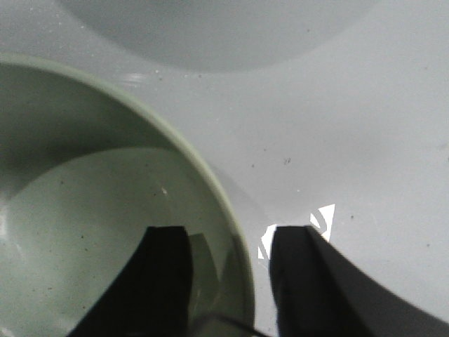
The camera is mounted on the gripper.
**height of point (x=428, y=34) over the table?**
0.0 cm

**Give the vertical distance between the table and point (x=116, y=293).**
7.4 cm

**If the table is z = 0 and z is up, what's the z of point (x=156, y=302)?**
7.6 cm

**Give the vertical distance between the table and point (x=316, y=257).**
5.9 cm

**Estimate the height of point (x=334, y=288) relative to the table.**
7.2 cm

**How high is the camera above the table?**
14.7 cm

